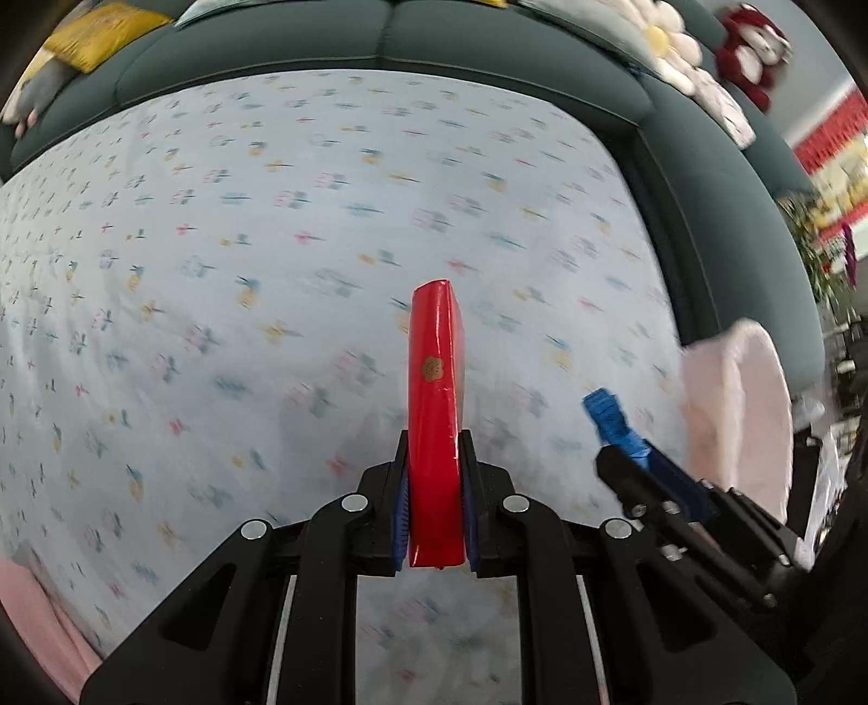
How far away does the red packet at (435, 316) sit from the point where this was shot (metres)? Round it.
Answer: 0.10 metres
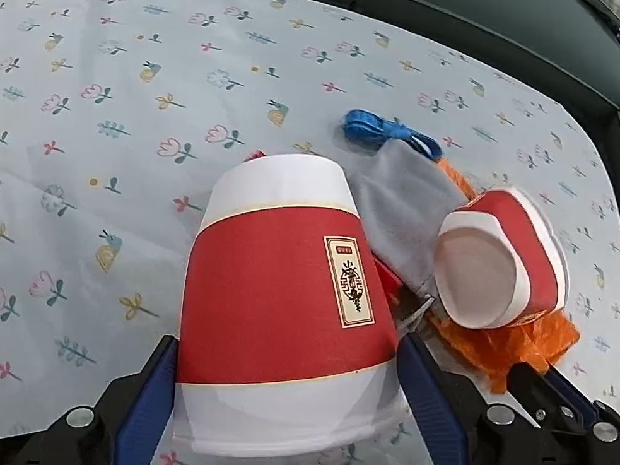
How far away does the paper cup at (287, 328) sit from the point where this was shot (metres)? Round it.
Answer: 0.10 metres
